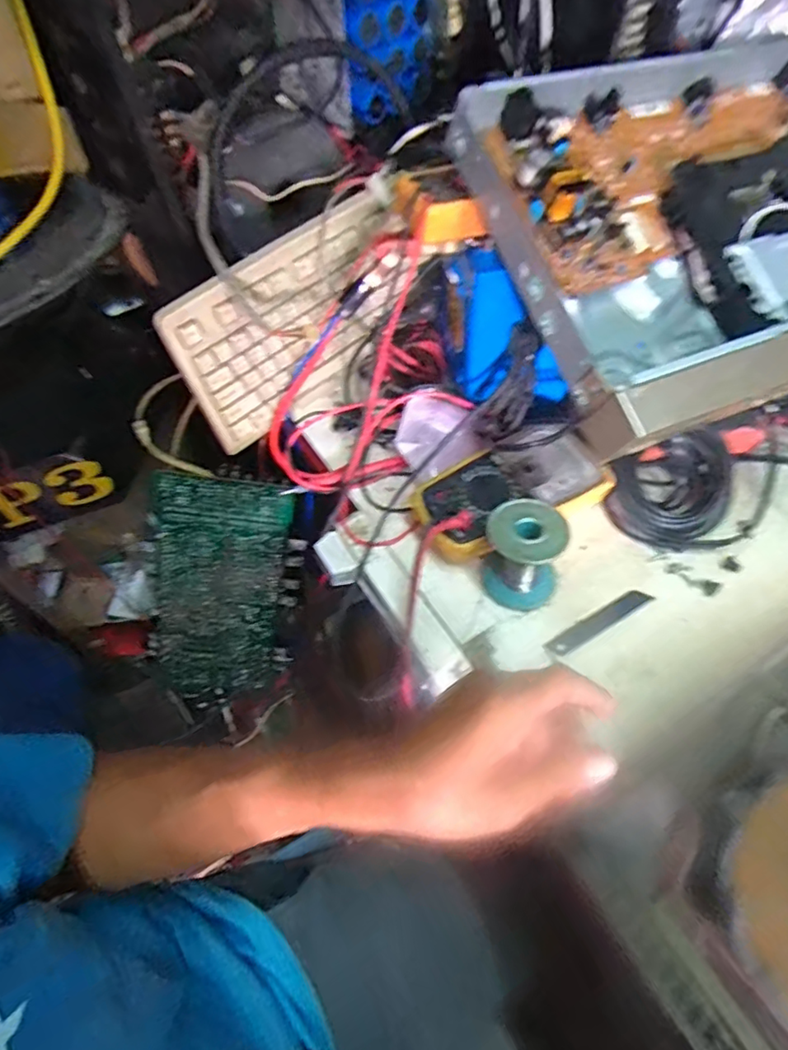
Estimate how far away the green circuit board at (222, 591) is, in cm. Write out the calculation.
Opposite edges: (222, 480), (212, 708)
Real size ≈ 30.3 cm
Apparent size = √((222 − 212)² + (708 − 480)²) = 228 px
Focal length ≈ 570 px
Depth = focal length × real size / apparent size = 570 × 30.3 / 228 = 75.8 cm
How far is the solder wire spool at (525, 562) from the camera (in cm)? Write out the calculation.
Opposite edges: (525, 498), (525, 612)
Real size ≈ 9.1 cm
Apparent size = 612 − 498 = 114 px
Depth = focal length × real size / apparent size = 570 × 9.1 / 114 = 45.5 cm
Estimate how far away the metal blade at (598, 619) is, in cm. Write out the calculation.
Opposite edges: (550, 653), (644, 593)
Real size ≈ 9.0 cm
Apparent size = √((644 − 550)² + (653 − 593)²) = 112 px
Depth = focal length × real size / apparent size = 570 × 9.0 / 112 = 45.8 cm
